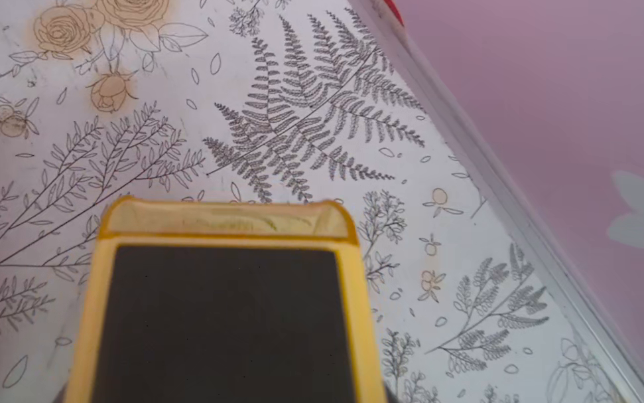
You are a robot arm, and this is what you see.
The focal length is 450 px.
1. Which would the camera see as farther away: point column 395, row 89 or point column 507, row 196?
point column 507, row 196
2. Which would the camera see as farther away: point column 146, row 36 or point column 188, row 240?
point column 146, row 36
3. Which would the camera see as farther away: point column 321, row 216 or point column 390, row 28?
point column 390, row 28
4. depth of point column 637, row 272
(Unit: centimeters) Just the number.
30.6
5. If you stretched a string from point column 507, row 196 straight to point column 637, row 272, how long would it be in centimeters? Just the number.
7.2
